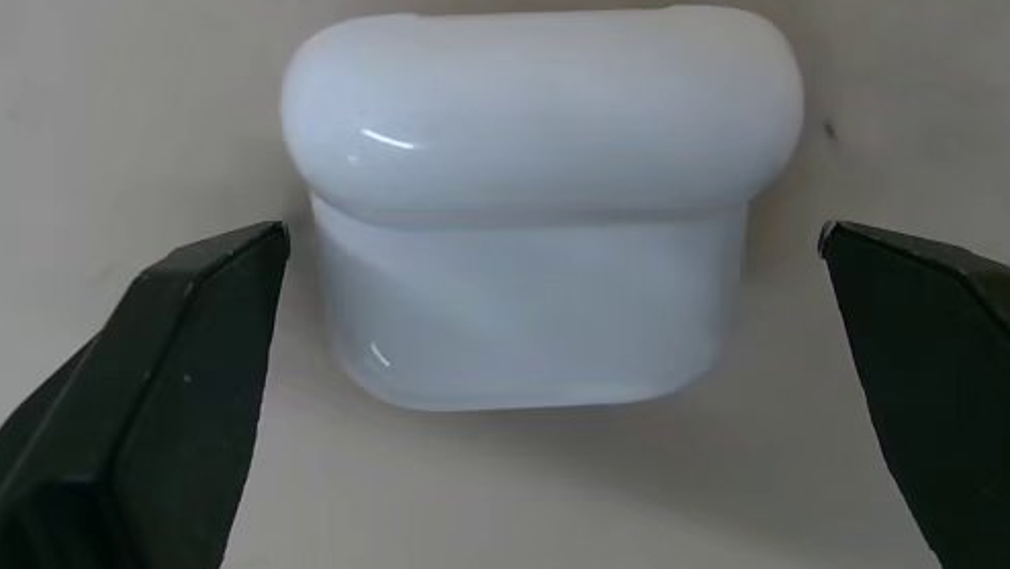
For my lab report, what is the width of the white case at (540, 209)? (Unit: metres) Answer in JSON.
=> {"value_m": 0.047}
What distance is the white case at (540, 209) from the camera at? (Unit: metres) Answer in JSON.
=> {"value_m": 0.081}
